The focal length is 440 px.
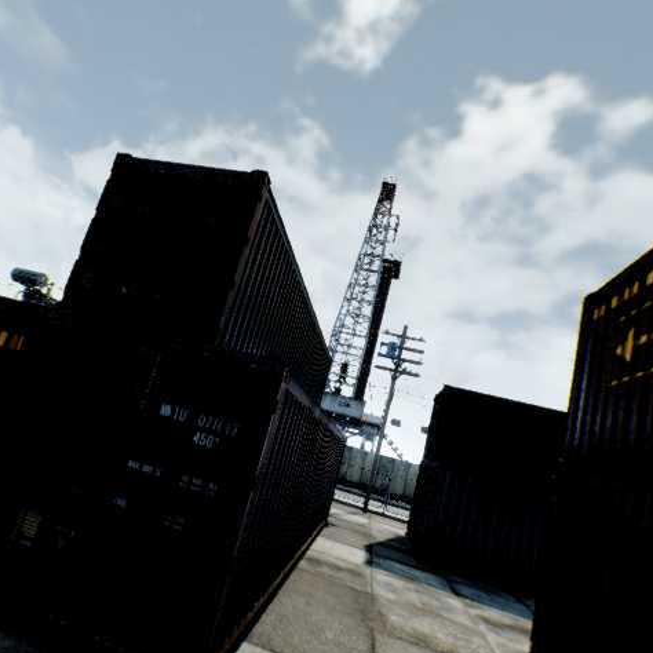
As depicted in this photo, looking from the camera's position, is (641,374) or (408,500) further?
(408,500)

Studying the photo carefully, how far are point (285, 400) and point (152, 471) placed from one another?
1.53 metres

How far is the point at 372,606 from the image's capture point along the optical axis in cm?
753

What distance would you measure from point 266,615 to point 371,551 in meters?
7.37

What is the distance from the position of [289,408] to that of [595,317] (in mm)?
5486

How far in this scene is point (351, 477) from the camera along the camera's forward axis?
37819mm

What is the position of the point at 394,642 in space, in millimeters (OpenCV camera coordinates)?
(957, 4537, 6223)

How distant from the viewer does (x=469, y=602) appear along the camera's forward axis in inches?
390

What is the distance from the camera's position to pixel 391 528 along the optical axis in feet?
62.2

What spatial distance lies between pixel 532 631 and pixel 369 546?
24.0ft

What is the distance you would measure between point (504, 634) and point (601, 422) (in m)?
4.77

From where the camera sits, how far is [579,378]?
749cm

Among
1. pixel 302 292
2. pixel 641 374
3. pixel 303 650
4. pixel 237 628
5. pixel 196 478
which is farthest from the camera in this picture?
pixel 302 292

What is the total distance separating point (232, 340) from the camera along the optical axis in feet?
22.1

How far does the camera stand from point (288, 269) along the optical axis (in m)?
9.07

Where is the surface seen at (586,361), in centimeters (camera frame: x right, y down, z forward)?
(410, 58, 751)

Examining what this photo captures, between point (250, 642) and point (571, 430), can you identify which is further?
point (571, 430)

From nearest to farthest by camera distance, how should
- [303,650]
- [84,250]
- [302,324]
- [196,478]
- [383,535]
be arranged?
[196,478]
[303,650]
[84,250]
[302,324]
[383,535]

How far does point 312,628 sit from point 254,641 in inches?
45.9

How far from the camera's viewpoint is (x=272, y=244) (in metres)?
7.75

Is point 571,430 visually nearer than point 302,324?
Yes

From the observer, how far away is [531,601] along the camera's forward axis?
39.9 feet

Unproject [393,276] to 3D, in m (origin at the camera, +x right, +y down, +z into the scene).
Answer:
(7.91, -6.09, 55.79)
